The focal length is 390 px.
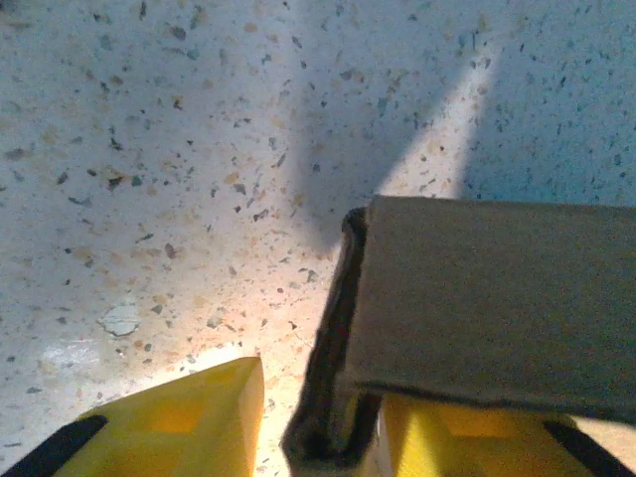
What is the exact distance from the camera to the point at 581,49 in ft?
0.373

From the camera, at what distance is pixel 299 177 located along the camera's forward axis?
94 mm

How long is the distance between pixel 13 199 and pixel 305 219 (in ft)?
0.199

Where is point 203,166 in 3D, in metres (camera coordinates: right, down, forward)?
(-0.025, -0.016, 0.084)

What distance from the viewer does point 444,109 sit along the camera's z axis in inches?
4.04

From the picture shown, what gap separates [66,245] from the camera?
0.261 ft

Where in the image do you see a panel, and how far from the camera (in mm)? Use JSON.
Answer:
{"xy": [487, 298], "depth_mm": 61}

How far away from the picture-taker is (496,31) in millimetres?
101

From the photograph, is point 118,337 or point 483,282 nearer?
point 483,282

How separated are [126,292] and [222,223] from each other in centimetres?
2.7

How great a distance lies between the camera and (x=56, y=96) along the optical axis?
0.070 m

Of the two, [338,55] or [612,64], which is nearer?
[338,55]

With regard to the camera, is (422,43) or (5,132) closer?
(5,132)

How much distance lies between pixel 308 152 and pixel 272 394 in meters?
0.070

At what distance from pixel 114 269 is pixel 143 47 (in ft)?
0.152

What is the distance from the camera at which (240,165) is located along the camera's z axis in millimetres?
87

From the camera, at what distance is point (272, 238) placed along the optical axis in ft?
0.317

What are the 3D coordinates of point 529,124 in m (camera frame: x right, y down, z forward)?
(0.064, -0.034, 0.116)
